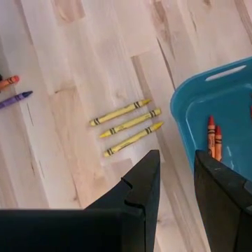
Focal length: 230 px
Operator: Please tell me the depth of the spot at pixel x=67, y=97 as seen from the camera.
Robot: 34.3 centimeters
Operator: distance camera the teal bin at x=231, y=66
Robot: 22.4 centimeters
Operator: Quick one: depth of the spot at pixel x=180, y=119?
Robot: 28.3 centimeters
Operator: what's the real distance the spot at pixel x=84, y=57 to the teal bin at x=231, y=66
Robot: 20.8 centimeters
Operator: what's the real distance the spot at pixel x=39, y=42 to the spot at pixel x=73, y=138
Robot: 15.1 centimeters
